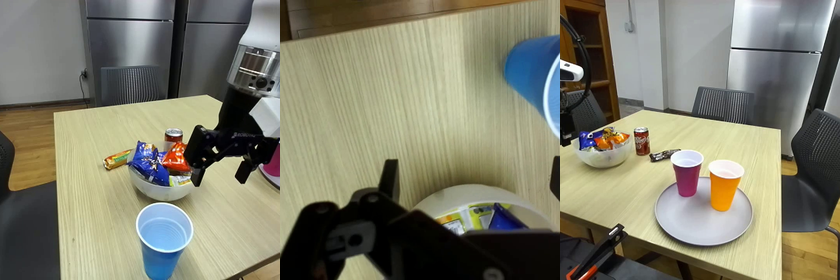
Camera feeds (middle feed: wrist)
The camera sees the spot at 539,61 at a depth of 229 mm.
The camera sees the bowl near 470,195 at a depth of 292 mm.
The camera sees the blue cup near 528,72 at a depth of 248 mm.
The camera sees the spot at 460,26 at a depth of 292 mm.
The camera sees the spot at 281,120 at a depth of 300 mm.
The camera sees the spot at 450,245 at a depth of 82 mm.
